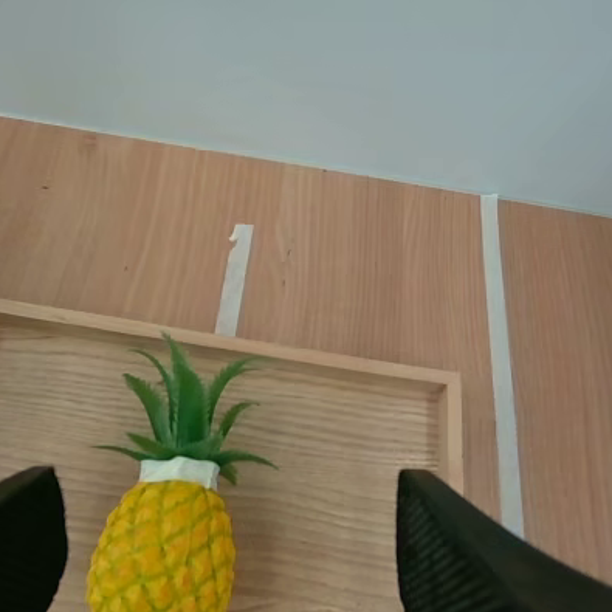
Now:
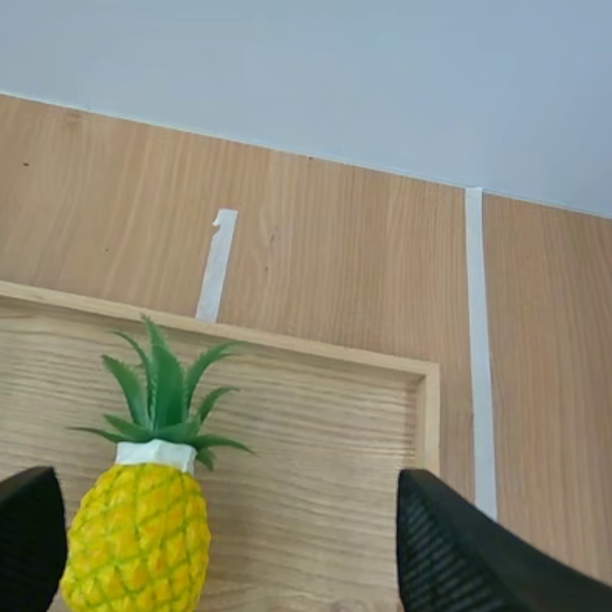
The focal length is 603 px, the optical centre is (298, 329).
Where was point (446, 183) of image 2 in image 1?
[462, 191]
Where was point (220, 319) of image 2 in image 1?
[240, 334]
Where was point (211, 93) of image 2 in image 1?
[224, 111]
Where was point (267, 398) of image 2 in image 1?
[288, 412]
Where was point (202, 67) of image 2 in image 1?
[214, 85]
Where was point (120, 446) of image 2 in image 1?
[143, 464]
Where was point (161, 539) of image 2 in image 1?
[187, 557]
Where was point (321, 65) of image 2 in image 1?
[332, 79]
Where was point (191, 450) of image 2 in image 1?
[214, 466]
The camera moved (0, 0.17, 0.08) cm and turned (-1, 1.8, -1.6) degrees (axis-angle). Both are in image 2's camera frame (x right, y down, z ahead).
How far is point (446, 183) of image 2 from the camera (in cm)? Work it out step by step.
Match in image 1: (462, 191)
Lens distortion: small
With the camera's turn undone = (462, 191) rotated by (1, -1.8, 1.6) degrees = (446, 185)
Disparity in y = 185 − 183 = 2 px, too small to triangulate
Estimated depth ≈ 42.6 cm
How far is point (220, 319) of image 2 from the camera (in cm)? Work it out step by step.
Match in image 1: (240, 334)
Lens distortion: small
With the camera's turn undone = (240, 334) rotated by (1, -1.8, 1.6) degrees = (221, 322)
Disparity in y = 322 − 319 = 3 px, too small to triangulate
Estimated depth ≈ 34.7 cm
